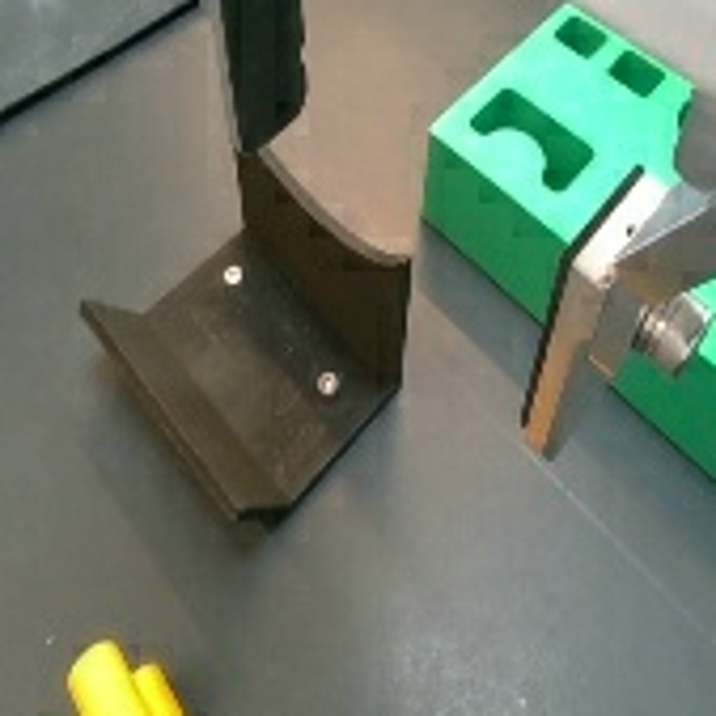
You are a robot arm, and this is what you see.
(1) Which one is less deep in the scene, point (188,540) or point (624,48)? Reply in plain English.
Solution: Pretty sure it's point (188,540).
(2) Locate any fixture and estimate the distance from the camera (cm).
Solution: (260,349), 34.5 centimetres
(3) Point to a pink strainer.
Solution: The camera can't see the pink strainer from here.
